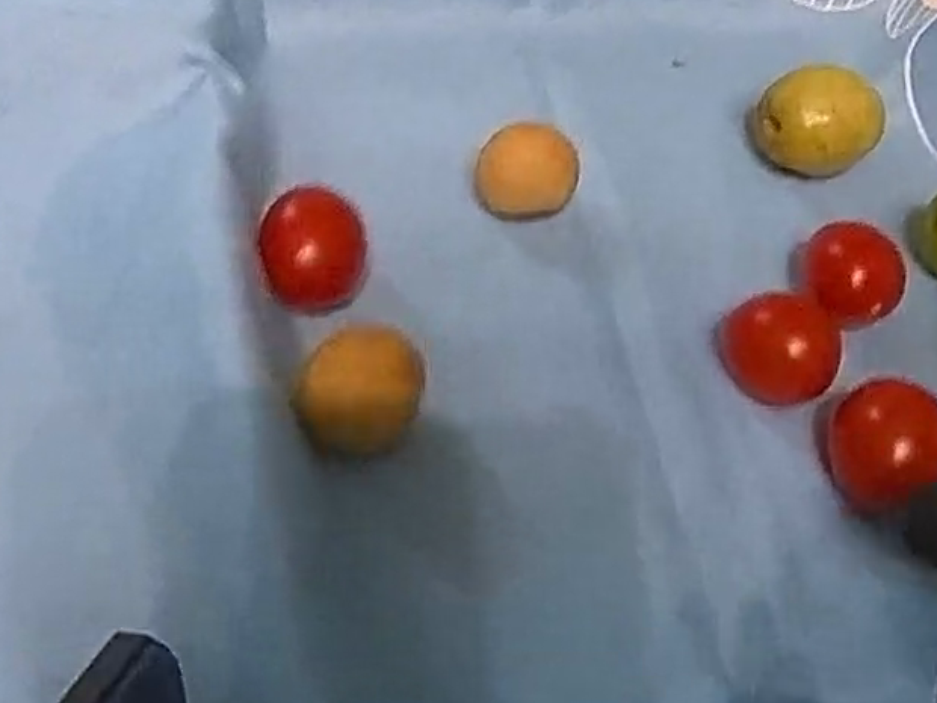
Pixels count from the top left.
Please give distance of the red fruit @ (776, 339) from the yellow-green fruit @ (816, 120). (in centimeters) Format: JSON -> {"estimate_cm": 8.8}
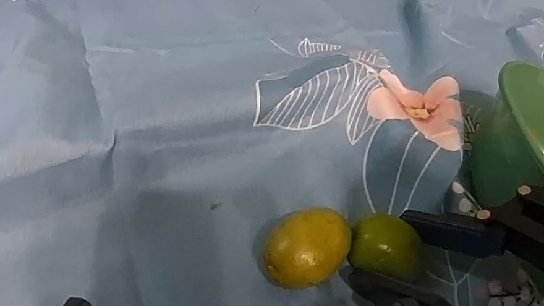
Please give distance of the green bowl @ (531, 110) from the yellow-green fruit @ (308, 244). (in centimeters) Format: JSON -> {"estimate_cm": 24.4}
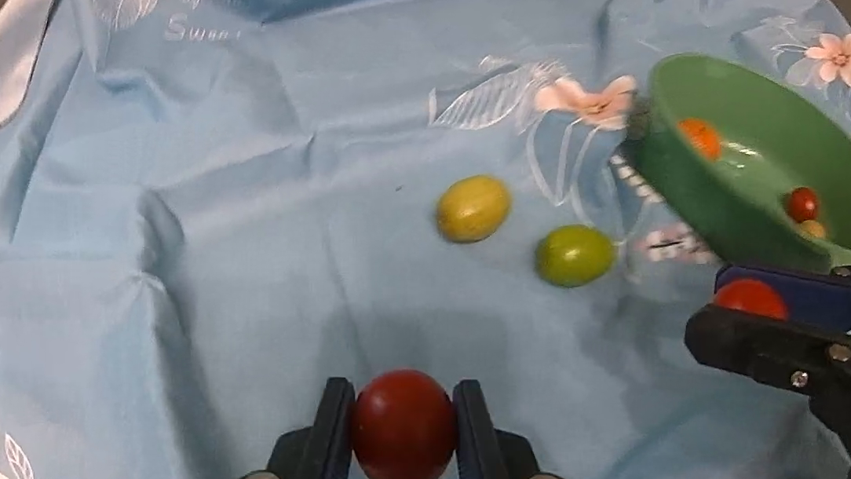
Please give distance of the yellow-green fruit @ (476, 204) from the blue cloth @ (192, 229). (in centimeters) Format: JSON -> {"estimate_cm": 16.9}
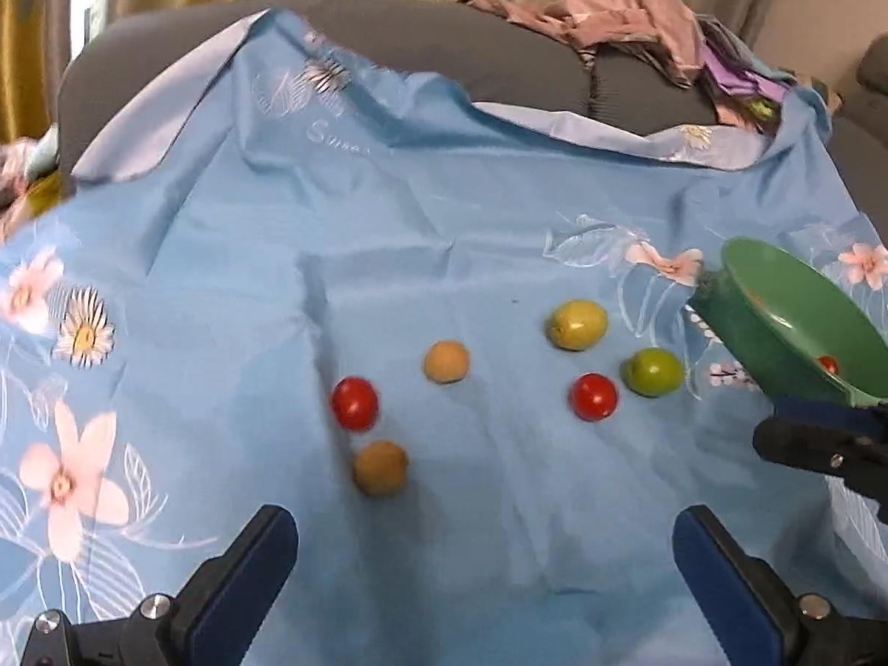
Please give distance of the blue floral cloth @ (487, 656) from the small round fruit @ (593, 396). (in centimeters) Format: JSON -> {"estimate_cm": 16.0}
